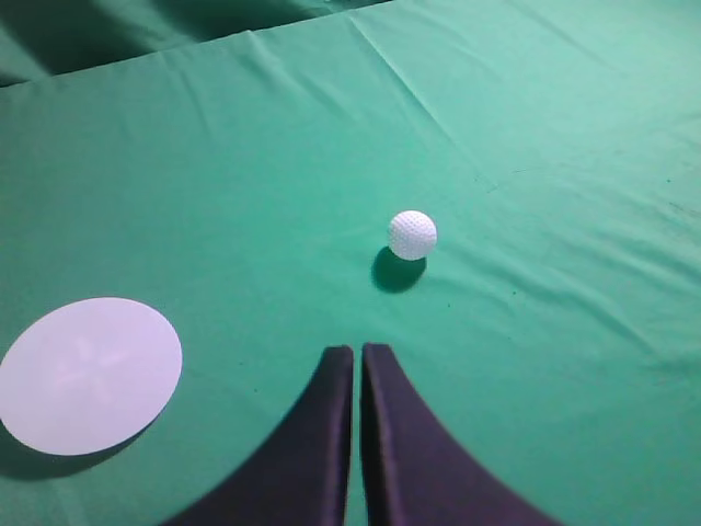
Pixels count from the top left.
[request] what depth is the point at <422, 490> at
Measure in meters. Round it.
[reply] 0.07 meters.
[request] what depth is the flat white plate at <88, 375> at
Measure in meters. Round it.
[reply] 0.37 meters.
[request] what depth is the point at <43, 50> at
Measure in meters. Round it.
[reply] 0.64 meters.
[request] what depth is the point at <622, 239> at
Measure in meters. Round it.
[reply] 0.46 meters.
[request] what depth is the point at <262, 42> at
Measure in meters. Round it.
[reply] 0.68 meters.
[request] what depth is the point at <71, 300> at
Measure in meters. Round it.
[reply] 0.42 meters.
